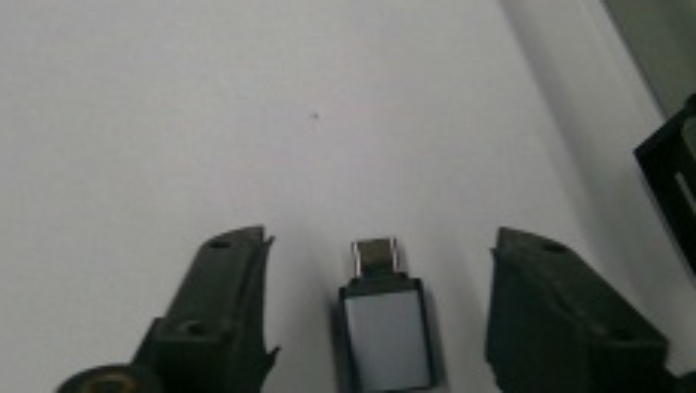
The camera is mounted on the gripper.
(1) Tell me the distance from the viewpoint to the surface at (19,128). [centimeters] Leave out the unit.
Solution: 12.8
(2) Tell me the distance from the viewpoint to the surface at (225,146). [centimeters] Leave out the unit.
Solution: 12.7
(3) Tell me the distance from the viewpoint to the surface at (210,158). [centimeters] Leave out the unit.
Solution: 12.6
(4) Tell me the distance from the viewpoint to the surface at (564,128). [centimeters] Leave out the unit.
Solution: 12.8
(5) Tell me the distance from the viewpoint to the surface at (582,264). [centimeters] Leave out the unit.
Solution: 8.3
